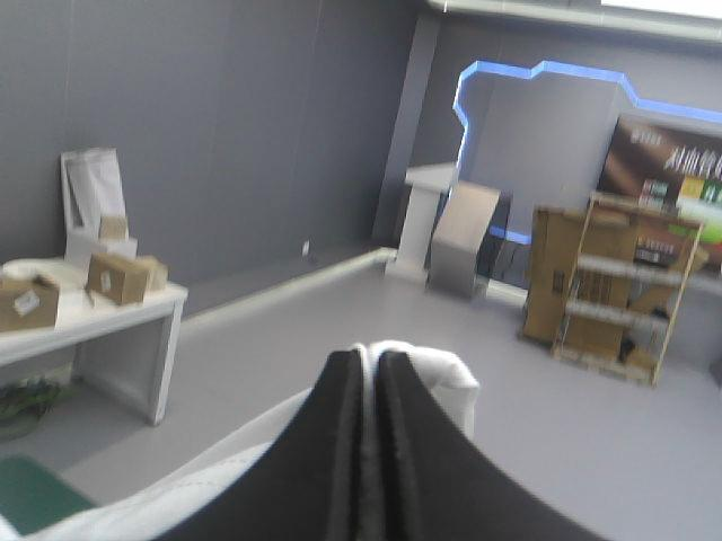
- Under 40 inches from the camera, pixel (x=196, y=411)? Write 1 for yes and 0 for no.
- 0
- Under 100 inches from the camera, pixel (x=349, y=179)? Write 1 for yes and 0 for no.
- 0
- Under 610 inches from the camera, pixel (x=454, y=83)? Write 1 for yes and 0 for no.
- 1
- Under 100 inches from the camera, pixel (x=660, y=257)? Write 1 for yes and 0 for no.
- 0
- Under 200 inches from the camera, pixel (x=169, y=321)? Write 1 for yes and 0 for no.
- 1
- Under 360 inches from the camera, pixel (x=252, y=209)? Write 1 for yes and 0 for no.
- 1
